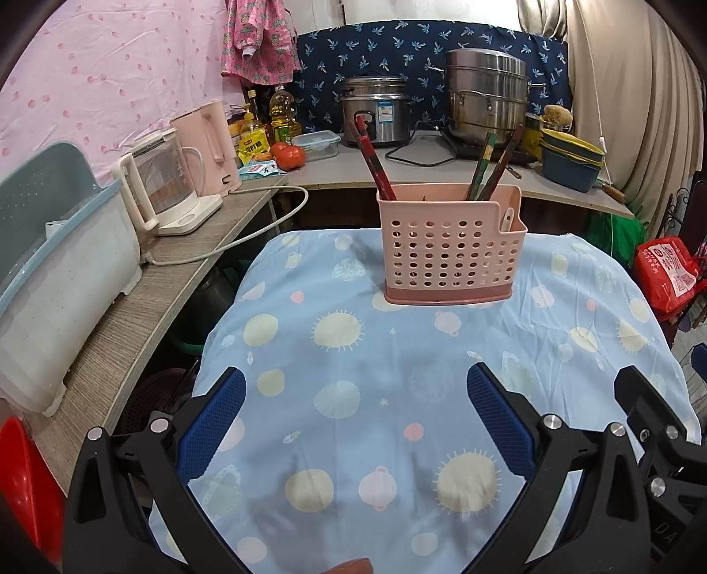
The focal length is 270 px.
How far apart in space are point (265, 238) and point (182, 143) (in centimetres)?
36.5

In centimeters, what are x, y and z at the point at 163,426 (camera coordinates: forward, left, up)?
(6.0, 5.9, -4.3)

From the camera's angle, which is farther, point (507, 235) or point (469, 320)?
point (469, 320)

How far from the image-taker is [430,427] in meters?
0.235

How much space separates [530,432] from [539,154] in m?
1.032

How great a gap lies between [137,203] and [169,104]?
18.21 inches

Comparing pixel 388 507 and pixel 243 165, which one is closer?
pixel 388 507

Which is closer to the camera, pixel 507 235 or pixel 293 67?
pixel 507 235

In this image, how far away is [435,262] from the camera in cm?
31.7

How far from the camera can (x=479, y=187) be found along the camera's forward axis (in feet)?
0.977

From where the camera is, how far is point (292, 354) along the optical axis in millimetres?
318

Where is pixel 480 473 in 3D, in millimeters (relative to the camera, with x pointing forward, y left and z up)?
(188, -117, -174)

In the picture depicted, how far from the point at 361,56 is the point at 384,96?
1.116 ft

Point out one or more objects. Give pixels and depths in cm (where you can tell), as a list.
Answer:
- pink kettle (212, 146): 50.4 cm
- pale dish rack (58, 274)
- tomato (288, 156): 72.1 cm
- pale utensil handle (508, 219): 32.1 cm
- glass kettle (164, 186)

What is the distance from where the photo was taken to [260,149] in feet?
2.560

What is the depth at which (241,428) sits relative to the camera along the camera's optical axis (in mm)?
246

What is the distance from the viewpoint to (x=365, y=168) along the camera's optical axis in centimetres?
69.8

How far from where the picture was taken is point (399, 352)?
1.000 feet
